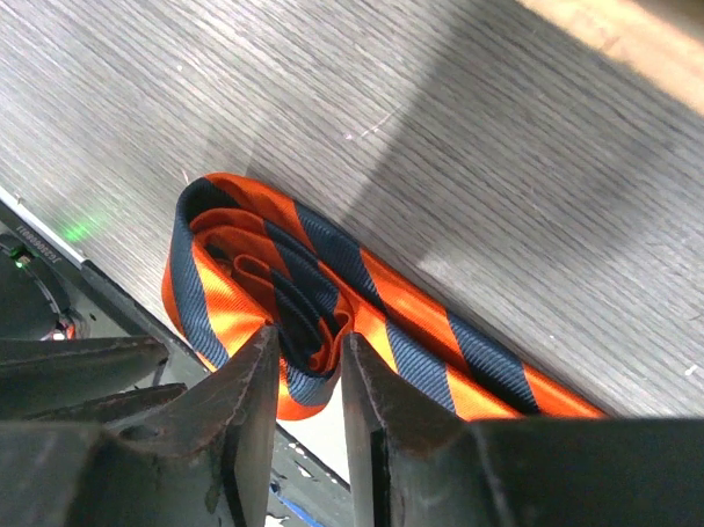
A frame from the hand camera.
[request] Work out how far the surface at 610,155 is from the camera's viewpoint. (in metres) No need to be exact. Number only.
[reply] 0.11
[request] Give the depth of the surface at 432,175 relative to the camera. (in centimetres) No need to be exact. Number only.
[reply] 14
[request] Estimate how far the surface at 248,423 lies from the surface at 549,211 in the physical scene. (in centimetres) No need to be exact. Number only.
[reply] 9
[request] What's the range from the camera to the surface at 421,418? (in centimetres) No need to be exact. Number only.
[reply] 8
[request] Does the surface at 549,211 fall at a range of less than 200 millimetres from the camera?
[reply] Yes.
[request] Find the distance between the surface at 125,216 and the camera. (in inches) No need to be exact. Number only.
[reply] 9
